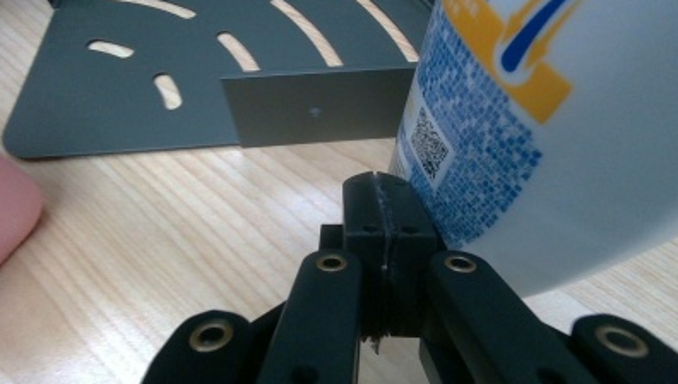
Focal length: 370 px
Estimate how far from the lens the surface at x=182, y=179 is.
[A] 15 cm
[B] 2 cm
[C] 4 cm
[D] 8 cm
A
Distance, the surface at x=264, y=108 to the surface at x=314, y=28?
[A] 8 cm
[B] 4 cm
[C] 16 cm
A
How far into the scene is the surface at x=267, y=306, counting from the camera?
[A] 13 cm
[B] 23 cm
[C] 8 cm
A
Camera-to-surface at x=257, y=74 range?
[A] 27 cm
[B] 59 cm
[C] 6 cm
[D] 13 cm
D
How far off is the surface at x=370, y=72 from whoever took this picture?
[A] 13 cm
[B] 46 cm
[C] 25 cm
A
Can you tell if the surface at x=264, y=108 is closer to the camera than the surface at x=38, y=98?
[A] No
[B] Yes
B
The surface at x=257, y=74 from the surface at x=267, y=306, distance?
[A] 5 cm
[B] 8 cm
B
